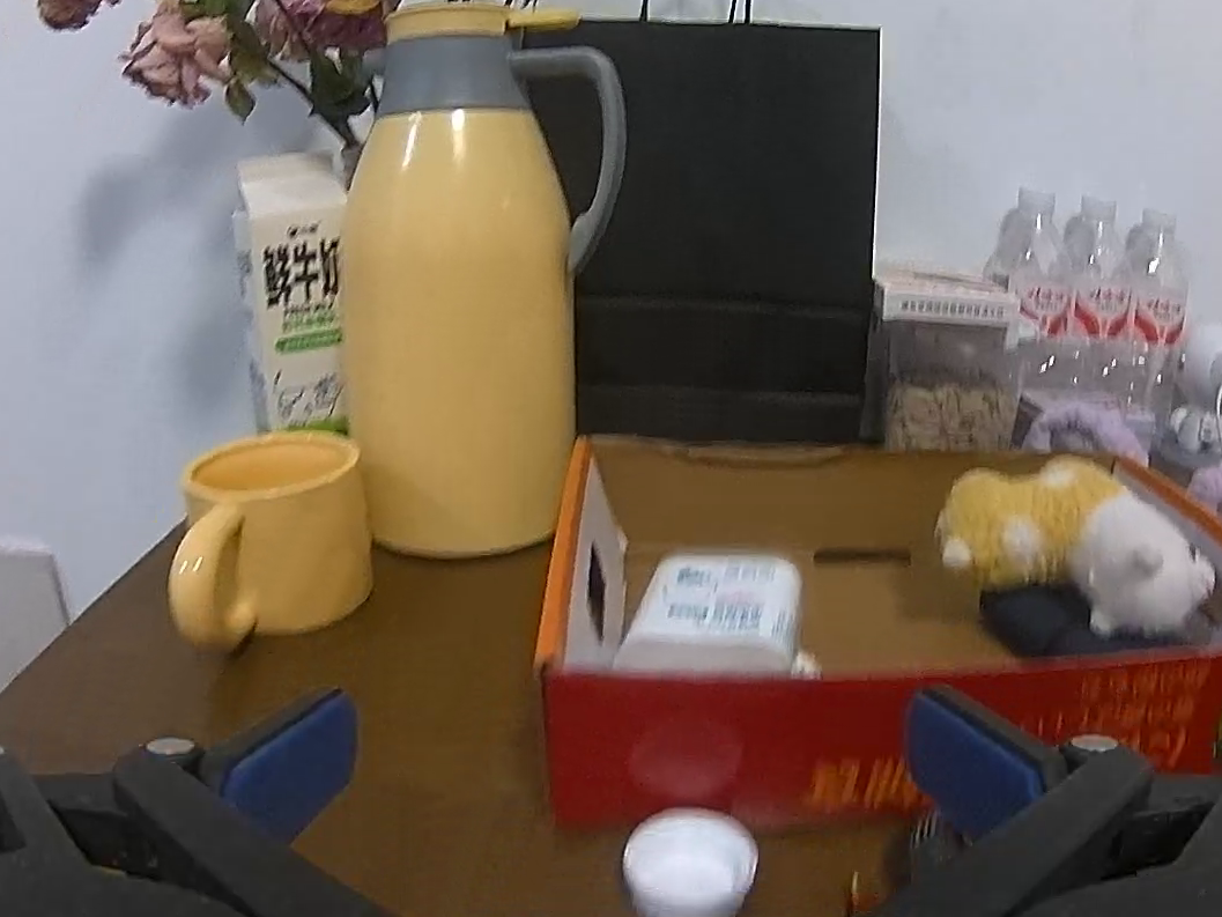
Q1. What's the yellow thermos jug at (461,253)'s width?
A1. Approximately 12.8 cm.

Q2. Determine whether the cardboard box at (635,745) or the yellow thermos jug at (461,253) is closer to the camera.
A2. The cardboard box.

